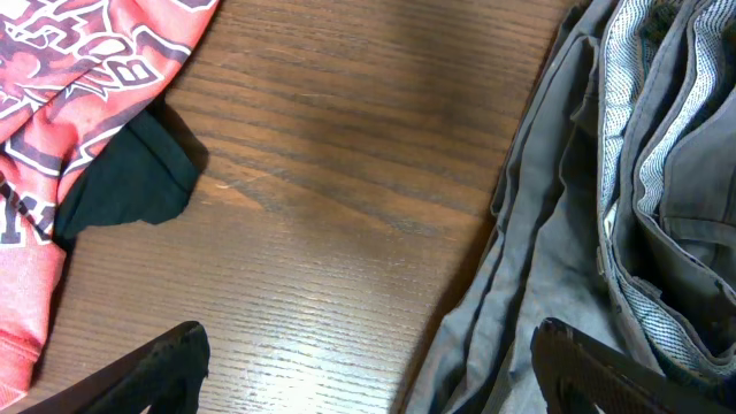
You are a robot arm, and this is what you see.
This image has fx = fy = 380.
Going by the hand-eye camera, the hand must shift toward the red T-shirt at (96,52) up.
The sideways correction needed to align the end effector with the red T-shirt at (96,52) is 144 mm left.
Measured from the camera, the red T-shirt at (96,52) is 195 mm away.
